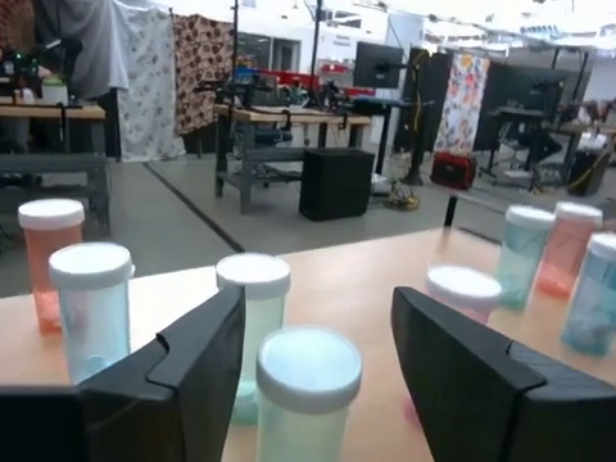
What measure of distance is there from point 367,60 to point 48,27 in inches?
112.07

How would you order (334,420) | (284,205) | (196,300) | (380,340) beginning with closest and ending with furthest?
(334,420), (380,340), (196,300), (284,205)

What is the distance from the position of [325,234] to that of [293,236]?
10.18 inches

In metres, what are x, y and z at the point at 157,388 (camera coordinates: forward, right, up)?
(0.057, -0.021, -0.022)

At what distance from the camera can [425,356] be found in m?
0.087

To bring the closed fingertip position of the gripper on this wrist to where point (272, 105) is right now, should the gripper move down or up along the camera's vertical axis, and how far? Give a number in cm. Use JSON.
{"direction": "up", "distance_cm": 111.3}

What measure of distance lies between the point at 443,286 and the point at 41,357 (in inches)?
7.01

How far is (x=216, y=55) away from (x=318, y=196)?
232.4 centimetres

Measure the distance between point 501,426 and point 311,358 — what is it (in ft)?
0.152

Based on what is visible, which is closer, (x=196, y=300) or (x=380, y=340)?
(x=380, y=340)

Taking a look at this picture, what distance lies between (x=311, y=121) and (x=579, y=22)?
3220 millimetres

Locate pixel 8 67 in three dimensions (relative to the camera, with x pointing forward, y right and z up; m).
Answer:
(2.381, -1.790, 0.978)

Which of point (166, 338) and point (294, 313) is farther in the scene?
point (294, 313)

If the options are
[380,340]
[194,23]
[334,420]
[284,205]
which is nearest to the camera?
[334,420]

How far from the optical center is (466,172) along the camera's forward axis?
4.729m

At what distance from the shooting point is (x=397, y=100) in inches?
157.31

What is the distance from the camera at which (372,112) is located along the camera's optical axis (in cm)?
399.8

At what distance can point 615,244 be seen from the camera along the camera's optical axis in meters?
0.208

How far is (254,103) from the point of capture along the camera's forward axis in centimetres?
356.8

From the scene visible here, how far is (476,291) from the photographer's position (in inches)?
5.96

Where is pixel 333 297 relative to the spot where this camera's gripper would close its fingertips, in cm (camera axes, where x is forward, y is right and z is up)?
(14.5, 1.0, -2.0)

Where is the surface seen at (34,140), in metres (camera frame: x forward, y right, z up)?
(2.706, -1.853, 0.612)

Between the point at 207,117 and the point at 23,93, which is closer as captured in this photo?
the point at 23,93

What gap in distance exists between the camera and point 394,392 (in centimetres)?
18.0

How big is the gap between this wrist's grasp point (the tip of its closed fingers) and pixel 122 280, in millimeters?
77

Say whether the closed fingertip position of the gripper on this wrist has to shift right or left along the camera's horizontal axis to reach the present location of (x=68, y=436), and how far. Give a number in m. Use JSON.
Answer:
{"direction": "left", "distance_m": 0.025}

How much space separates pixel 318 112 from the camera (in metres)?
3.531
